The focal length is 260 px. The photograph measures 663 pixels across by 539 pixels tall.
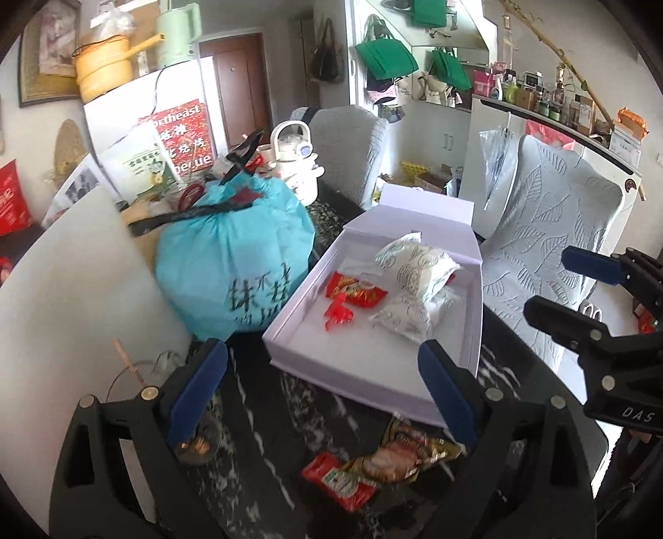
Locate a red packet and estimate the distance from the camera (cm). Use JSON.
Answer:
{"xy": [340, 481], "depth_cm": 17.9}

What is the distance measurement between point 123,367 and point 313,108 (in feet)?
2.847

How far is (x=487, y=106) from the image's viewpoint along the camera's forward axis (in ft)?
3.602

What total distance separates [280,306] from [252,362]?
0.088 metres

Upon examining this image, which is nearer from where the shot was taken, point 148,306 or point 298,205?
point 148,306

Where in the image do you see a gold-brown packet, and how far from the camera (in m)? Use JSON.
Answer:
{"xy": [406, 452], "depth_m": 0.166}

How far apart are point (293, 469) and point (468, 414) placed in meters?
0.223

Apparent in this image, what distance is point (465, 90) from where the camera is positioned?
1.726 m

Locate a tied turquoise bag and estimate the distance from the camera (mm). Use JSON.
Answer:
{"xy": [236, 257], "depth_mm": 244}

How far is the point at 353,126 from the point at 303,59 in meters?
2.671

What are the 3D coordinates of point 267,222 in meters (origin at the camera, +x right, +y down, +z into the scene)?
(-0.058, -0.045, 0.257)

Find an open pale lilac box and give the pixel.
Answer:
[365,373]

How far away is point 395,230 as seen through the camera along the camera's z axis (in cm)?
40.2

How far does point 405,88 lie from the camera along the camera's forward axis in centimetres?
162.5

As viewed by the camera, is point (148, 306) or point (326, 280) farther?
point (326, 280)

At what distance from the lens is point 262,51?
8.796 ft

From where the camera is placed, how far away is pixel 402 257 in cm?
31.6

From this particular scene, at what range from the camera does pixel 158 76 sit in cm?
54.1

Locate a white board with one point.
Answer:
[75, 299]

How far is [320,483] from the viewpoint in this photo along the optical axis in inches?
7.05

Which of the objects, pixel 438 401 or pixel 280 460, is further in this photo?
pixel 280 460

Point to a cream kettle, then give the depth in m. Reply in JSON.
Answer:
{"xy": [296, 162], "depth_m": 0.501}

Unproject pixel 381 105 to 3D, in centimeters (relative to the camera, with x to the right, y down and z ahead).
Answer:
(45.9, -126.7, 169.6)
